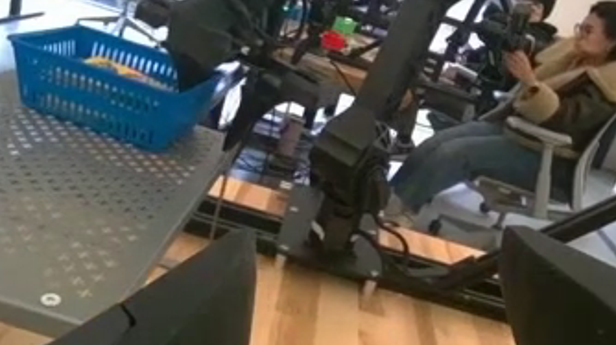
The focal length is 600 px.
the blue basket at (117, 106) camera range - 485 millimeters
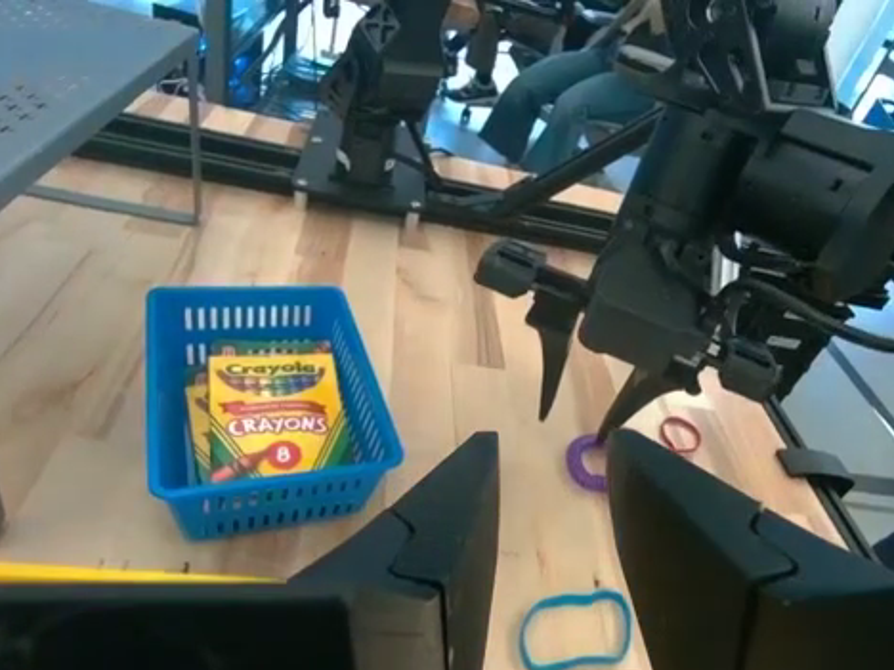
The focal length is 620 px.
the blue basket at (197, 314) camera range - 373 millimeters
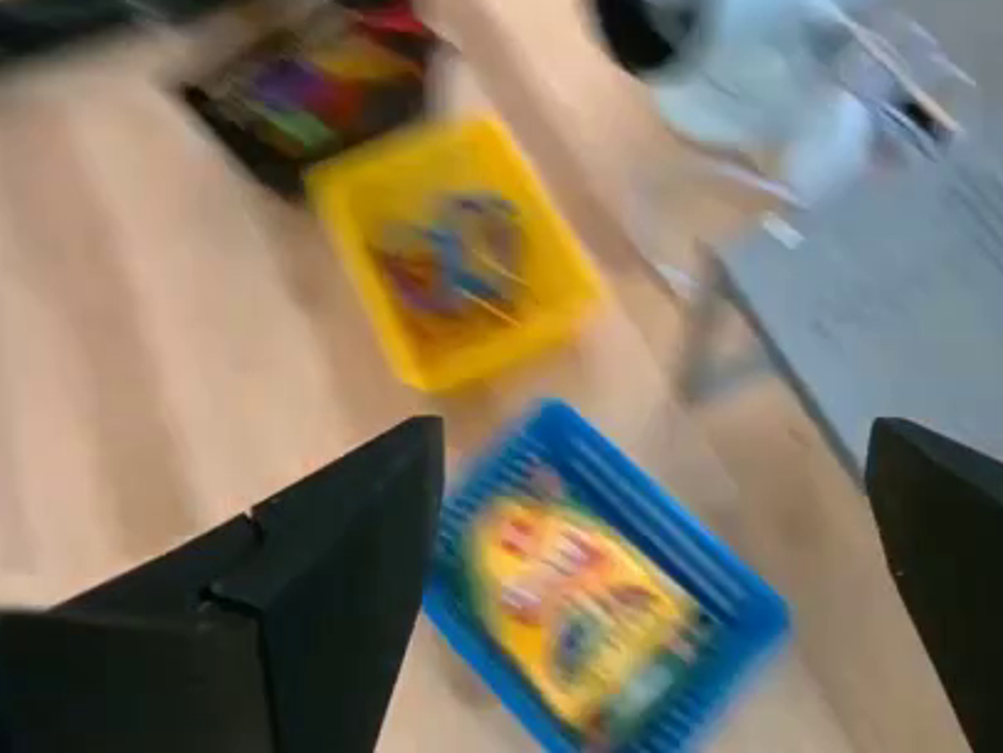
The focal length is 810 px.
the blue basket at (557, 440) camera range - 409 millimeters
